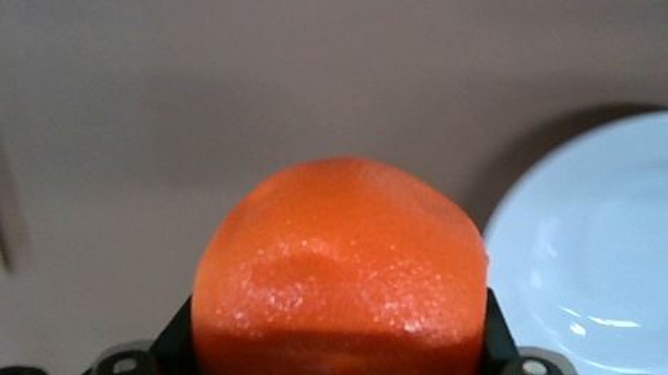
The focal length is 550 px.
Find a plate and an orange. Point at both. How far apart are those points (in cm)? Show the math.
Plate: at (661, 247), depth: about 36.2 cm
Orange: at (338, 297), depth: about 11.7 cm
Gap in the image plane: about 20.1 cm
Depth gap = 36.2 - 11.7 = 24.5 cm
Total distance = sqrt(gap in the image plane^2 + depth gap^2) = sqrt(20.1^2 + 24.5^2) = 31.7 cm
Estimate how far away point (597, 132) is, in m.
0.315
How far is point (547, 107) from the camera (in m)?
0.339
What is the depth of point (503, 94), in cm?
33.8
